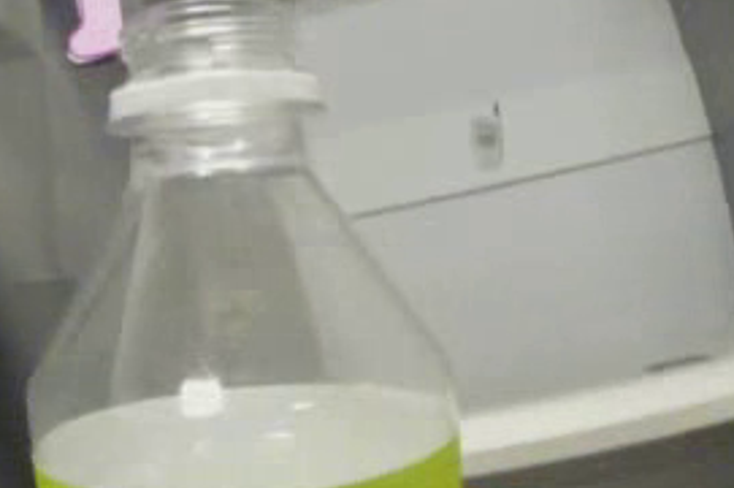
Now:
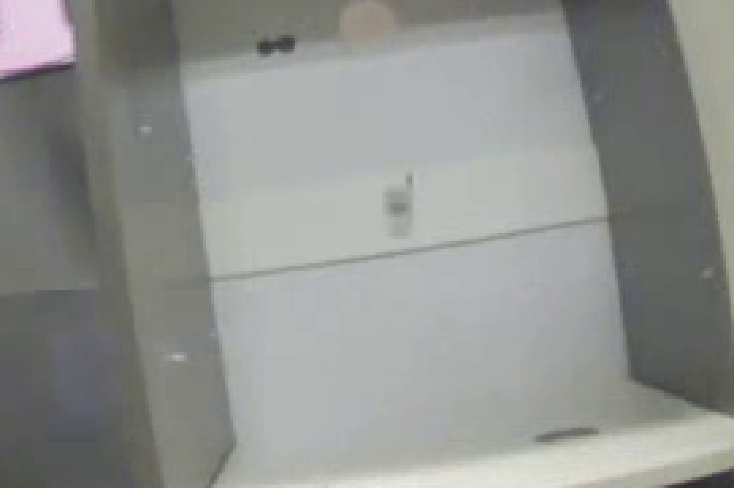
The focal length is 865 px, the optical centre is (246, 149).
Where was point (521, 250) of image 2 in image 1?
[621, 176]
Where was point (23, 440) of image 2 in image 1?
hidden
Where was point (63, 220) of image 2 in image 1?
hidden
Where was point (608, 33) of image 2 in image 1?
out of view
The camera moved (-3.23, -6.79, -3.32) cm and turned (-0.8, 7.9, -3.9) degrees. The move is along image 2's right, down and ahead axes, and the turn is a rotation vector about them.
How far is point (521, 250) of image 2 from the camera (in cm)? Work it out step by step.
In image 1: (621, 176)
Lens distortion: too large to triangulate
Depth by eye ≈ 76.1 cm
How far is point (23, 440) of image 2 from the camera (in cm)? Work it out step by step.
In image 1: hidden, so can't triangulate
Depth by eye ≈ 109.4 cm
